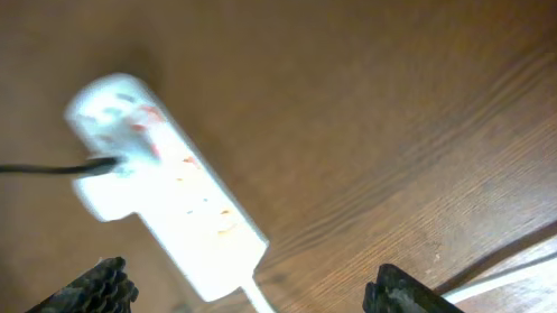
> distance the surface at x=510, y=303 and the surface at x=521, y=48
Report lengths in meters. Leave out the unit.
0.186
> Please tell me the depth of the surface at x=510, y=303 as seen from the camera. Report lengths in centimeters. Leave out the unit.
28.3
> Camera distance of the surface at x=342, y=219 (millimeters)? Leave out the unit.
299
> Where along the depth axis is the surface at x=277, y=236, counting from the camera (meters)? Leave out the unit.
0.310
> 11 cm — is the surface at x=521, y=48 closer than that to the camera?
nope
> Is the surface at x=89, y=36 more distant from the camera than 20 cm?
yep
